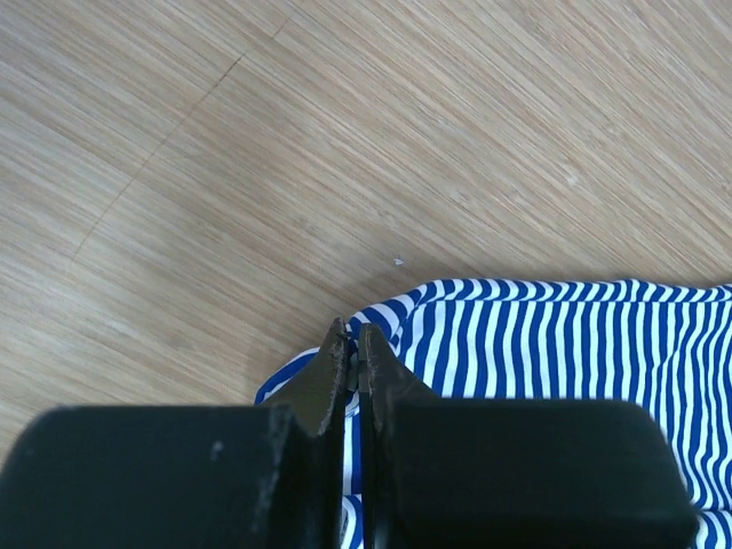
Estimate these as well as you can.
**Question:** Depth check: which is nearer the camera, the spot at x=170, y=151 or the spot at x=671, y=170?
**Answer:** spot at x=170, y=151

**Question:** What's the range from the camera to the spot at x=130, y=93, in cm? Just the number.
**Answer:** 16.9

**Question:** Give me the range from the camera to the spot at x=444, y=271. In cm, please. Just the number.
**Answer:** 20.7

